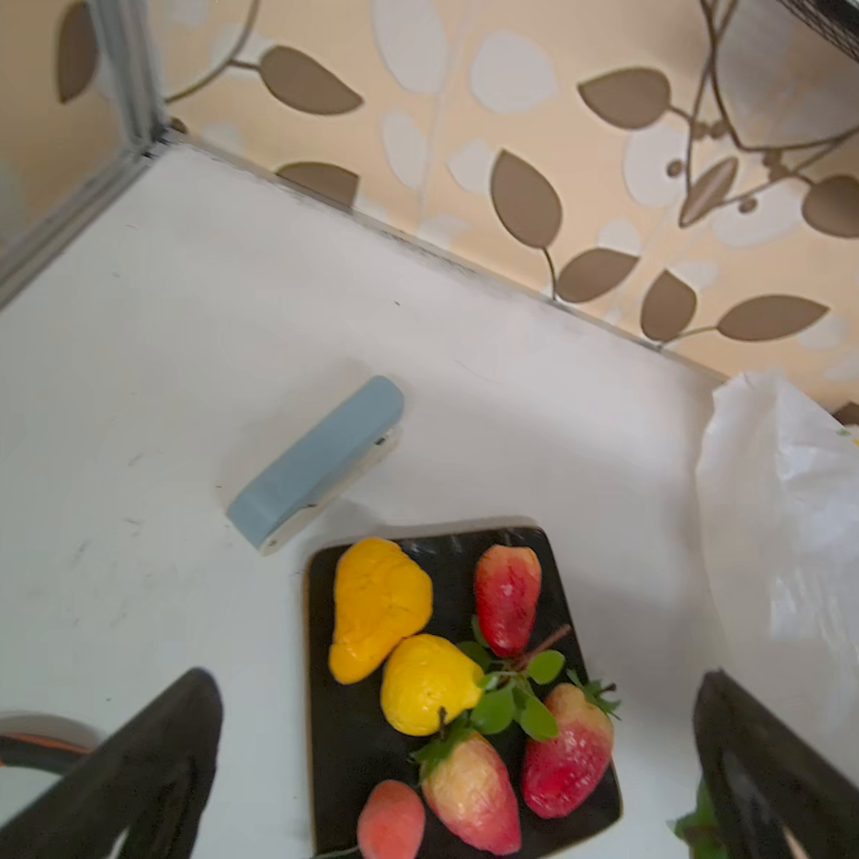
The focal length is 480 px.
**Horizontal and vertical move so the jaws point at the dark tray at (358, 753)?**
Along its own axes, the gripper should go toward the dark tray by 61 millimetres to the left and 215 millimetres down.

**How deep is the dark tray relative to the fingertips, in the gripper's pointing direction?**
Along where the gripper points, the separation between its tips and the dark tray is 122 millimetres.

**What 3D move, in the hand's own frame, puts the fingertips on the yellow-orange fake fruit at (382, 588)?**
Measured from the fingertips in the gripper's frame, the yellow-orange fake fruit at (382, 588) lies 45 millimetres to the left, 130 millimetres down and 165 millimetres forward.

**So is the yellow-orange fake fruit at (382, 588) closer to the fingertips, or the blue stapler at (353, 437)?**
The hand is nearer to either the yellow-orange fake fruit at (382, 588) or the blue stapler, and that one is the yellow-orange fake fruit.

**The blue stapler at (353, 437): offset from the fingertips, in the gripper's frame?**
The TCP reaches the blue stapler at (353, 437) after a tool-frame translation of 75 millimetres to the left, 77 millimetres down and 255 millimetres forward.

